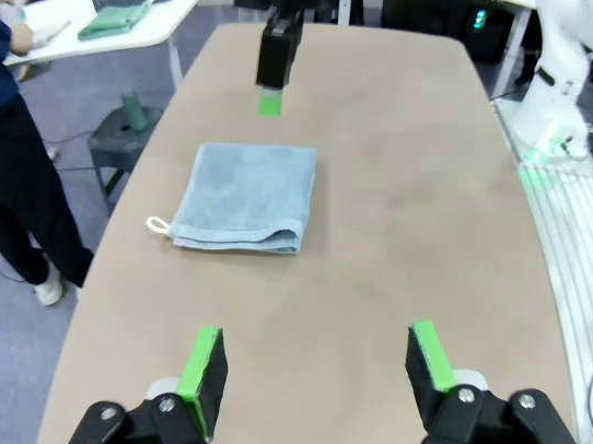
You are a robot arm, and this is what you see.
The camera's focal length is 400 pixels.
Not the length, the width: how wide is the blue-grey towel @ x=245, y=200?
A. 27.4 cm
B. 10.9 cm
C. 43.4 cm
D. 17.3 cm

D

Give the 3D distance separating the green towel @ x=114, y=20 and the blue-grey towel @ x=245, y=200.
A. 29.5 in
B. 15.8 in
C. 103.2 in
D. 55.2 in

A

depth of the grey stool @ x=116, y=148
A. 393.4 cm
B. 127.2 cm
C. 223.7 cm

B

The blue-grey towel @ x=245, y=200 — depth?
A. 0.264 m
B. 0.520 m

B

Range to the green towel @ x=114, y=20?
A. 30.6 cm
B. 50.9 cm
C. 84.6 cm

C

